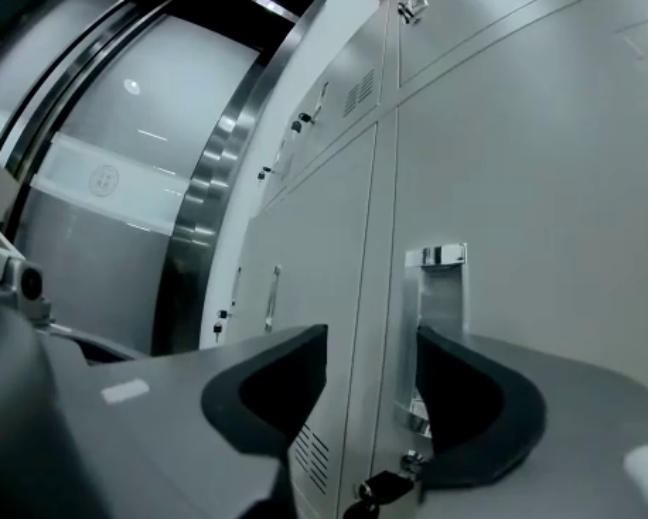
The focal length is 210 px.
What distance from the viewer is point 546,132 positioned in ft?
0.183

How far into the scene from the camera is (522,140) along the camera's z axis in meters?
0.068

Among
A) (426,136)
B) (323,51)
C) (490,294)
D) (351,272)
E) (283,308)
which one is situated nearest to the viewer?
(490,294)

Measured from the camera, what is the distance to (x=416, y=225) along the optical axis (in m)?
0.128

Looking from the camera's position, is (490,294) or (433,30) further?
(433,30)

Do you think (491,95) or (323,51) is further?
(323,51)

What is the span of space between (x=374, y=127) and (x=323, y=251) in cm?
14.7

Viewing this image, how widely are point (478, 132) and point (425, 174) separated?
0.046m

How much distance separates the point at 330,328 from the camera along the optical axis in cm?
19.6

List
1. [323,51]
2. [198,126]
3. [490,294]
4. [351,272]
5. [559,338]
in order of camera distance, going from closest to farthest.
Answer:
[559,338] < [490,294] < [351,272] < [198,126] < [323,51]

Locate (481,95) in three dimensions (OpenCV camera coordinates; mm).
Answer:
(99, -106, 88)

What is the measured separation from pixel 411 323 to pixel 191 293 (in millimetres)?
666

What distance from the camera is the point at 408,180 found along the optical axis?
0.141 m

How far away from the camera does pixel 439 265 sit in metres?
0.108

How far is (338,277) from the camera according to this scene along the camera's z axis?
19.9cm

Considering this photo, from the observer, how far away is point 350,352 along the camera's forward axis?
0.542 feet

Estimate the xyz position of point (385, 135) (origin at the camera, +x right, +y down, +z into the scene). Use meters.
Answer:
(0.056, -0.120, 0.177)

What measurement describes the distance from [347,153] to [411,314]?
0.662ft

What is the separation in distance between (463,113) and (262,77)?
1.003 meters

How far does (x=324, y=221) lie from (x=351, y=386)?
0.563ft

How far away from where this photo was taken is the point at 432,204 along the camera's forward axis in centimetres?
11.9

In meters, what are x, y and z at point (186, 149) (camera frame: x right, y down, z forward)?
(-0.610, -0.437, 0.794)

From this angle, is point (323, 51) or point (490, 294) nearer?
point (490, 294)
